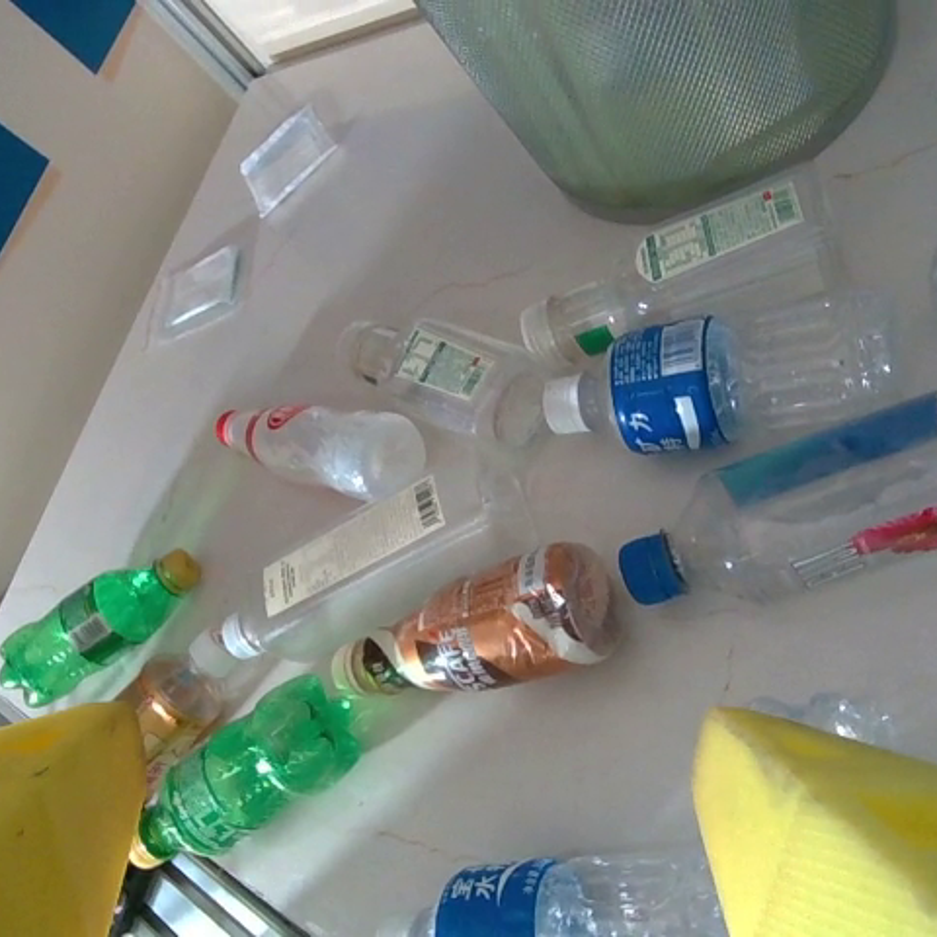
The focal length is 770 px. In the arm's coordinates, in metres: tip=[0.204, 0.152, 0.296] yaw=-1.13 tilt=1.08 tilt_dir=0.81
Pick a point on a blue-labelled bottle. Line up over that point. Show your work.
Blue-labelled bottle: at (705, 381)
Spot straight below the gripper: (811, 842)
Offset right in the image ≈ 0.006 m (measured in the arm's xy plane; from this camera angle, the point appears left of the landing spot)
Offset up in the image ≈ 0.183 m
Image right, in the arm's axes = (cos(yaw), sin(yaw)) = (cos(-1.13), sin(-1.13)) = (0.427, -0.904)
Image up, in the arm's axes = (-sin(yaw), cos(yaw)) = (0.904, 0.427)
Move = offset right × image right + offset up × image up = 0.006 × (0.427, -0.904) + 0.183 × (0.904, 0.427) = (0.168, 0.073) m
New position = tip + move = (0.204, 0.152) + (0.168, 0.073) = (0.372, 0.225) m
Length of the move = √(0.168² + 0.073²) = 0.183 m
Lined up before moving (within 0.02 m)? 0.183 ≥ 0.02, so no
